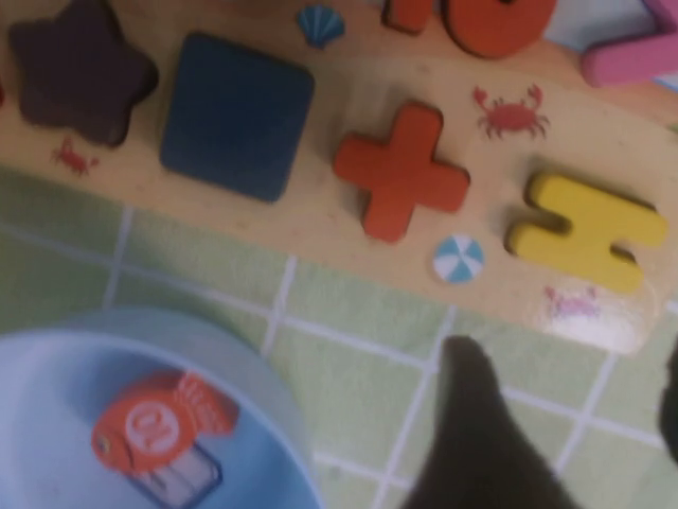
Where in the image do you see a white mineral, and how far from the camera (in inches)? White mineral not visible
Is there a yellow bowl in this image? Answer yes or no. No
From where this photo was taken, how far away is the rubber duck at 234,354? Rubber duck not visible
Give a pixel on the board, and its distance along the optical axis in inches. 319,227, 7.3 in
